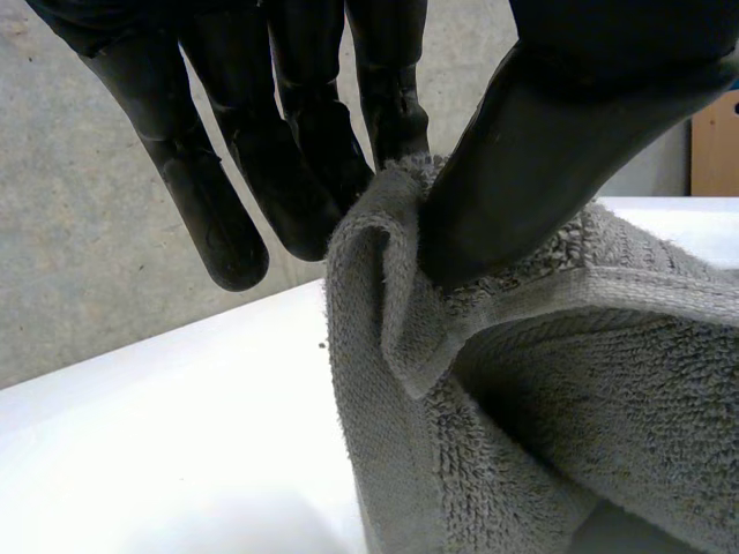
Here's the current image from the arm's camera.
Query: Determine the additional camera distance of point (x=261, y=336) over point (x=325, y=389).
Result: 147 millimeters
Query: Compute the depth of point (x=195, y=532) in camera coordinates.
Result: 275 millimeters
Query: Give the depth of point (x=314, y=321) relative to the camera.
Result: 587 millimeters
